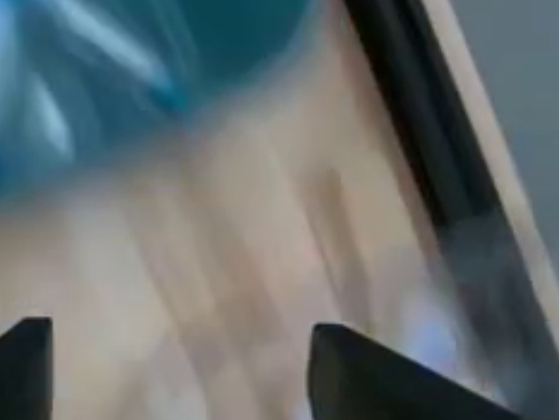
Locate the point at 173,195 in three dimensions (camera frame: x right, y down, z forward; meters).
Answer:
(-0.040, -0.005, 0.291)

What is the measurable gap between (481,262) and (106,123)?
6.15 inches

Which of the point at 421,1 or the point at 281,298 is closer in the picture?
the point at 281,298

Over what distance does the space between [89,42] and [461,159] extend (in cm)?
15.2

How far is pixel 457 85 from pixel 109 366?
0.176m

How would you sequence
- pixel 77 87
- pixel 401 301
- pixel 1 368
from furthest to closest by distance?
pixel 401 301
pixel 77 87
pixel 1 368

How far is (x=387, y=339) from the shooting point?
12.20 inches

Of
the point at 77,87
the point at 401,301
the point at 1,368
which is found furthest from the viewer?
the point at 401,301

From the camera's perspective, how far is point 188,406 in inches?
10.95

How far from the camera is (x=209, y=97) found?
0.286 meters

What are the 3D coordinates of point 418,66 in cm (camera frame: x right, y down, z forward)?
(5.2, -5.6, 32.3)

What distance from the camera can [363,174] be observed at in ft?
1.046

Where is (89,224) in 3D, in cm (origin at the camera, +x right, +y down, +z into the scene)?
(-6.9, 0.5, 27.8)

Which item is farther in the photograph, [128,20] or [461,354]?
[461,354]

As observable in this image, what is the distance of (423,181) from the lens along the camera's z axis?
326mm

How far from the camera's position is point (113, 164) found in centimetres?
28.3

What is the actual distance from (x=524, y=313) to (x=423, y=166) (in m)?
0.069

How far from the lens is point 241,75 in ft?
0.933

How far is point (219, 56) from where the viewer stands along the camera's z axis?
0.292m

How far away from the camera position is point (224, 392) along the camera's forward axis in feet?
0.928

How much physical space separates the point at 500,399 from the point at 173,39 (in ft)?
0.599
